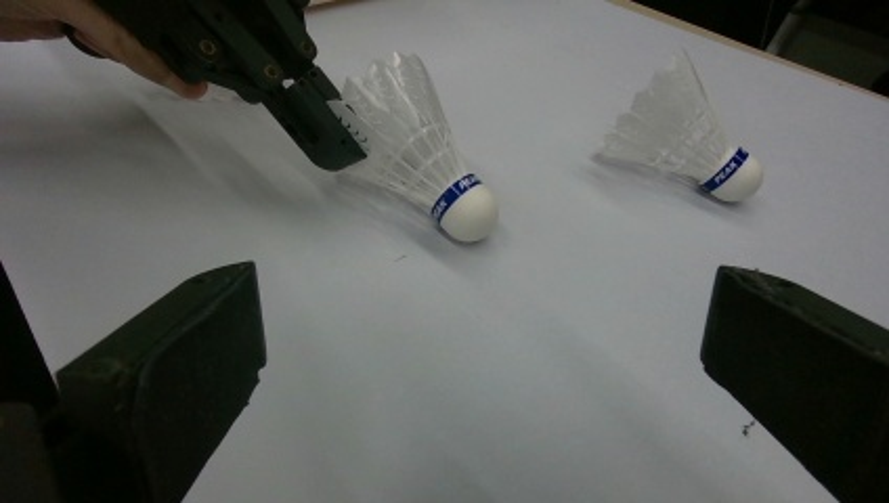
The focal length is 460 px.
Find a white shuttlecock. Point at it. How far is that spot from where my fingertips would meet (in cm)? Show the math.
Where the fingertips would meet: pixel (479, 285), depth ≈ 11.2 cm
White shuttlecock: pixel (391, 112), depth ≈ 18.9 cm
Ahead = object depth - fingertip depth = 18.9 - 11.2 = 7.7 cm
Right of the fingertips ≈ -3.0 cm
Down from the fingertips ≈ -6.6 cm
Total distance = √(ahead² + right² + down²) = √(7.7² + (-3.0)² + (-6.6)²) = 10.6 cm
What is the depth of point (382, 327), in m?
0.170
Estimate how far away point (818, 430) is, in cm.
6.9
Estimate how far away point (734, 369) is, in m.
0.084
